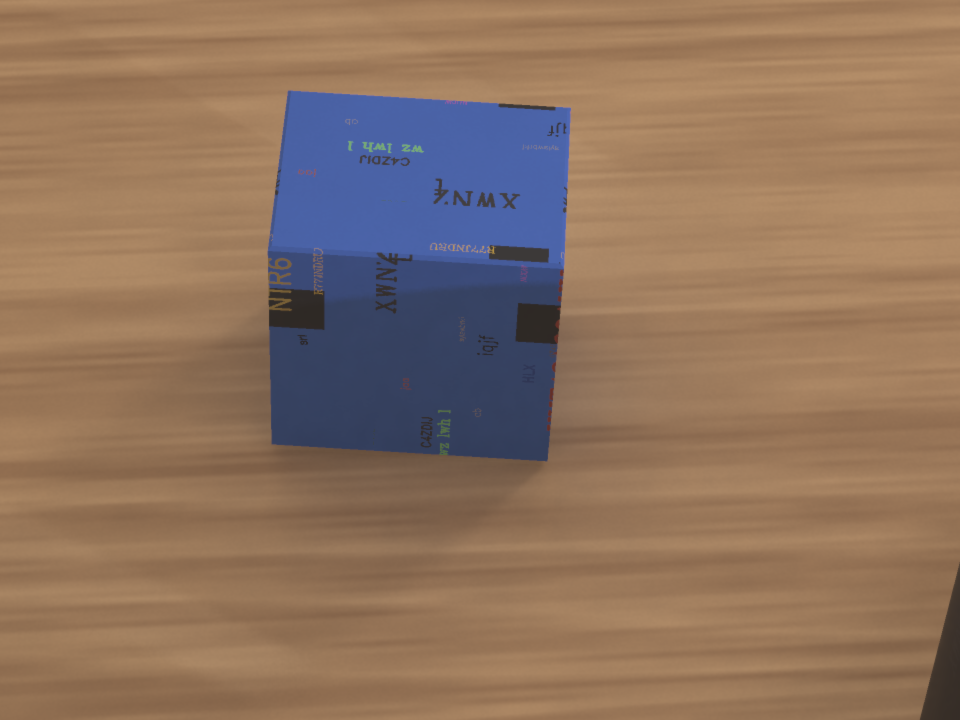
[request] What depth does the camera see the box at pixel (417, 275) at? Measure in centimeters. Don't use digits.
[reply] sixty-seven centimetres
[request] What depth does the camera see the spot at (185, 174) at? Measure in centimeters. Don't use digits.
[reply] seventy-seven centimetres
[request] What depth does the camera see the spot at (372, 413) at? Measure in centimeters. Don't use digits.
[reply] seventy-one centimetres
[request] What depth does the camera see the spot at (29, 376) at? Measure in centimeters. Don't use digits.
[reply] seventy-three centimetres
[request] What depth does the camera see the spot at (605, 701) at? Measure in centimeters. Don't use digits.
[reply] sixty-eight centimetres
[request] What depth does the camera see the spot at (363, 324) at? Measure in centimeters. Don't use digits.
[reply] sixty-nine centimetres
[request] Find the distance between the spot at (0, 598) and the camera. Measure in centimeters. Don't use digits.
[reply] sixty-nine centimetres
